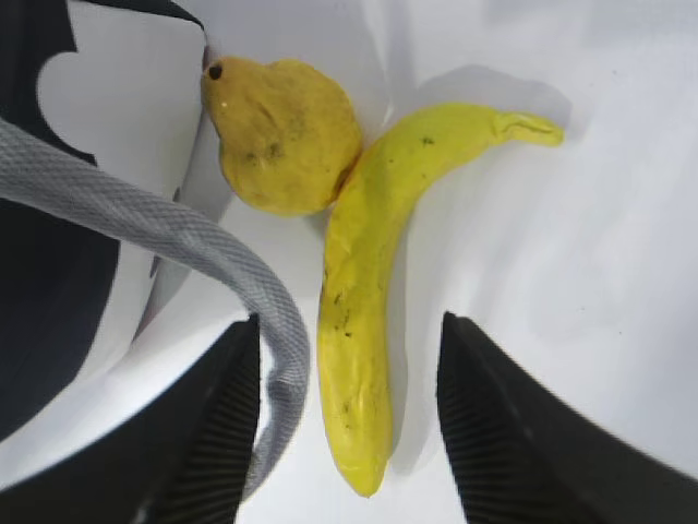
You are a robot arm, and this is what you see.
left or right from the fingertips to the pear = Left.
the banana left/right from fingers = Right: 1 centimeter.
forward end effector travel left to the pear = 13 centimeters.
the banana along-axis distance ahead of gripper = 11 centimeters.
